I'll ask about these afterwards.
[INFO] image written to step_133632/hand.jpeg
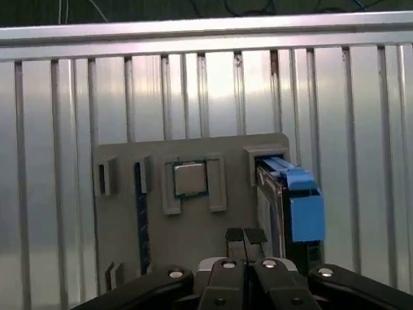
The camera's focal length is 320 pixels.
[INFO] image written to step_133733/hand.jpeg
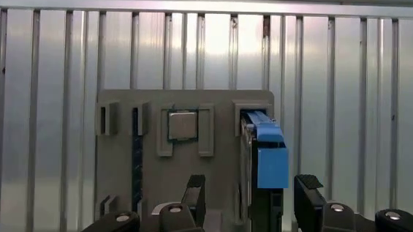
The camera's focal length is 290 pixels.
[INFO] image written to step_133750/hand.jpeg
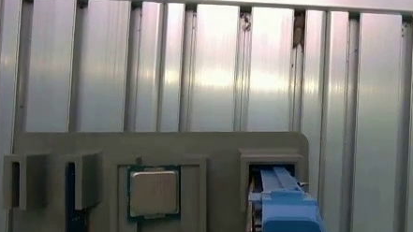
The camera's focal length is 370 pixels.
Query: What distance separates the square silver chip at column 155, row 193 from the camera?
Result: 25.1 centimetres
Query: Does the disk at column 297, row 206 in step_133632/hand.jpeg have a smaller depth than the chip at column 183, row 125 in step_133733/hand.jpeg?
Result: Yes
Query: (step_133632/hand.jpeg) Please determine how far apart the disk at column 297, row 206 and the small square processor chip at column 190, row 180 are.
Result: 16.2 centimetres
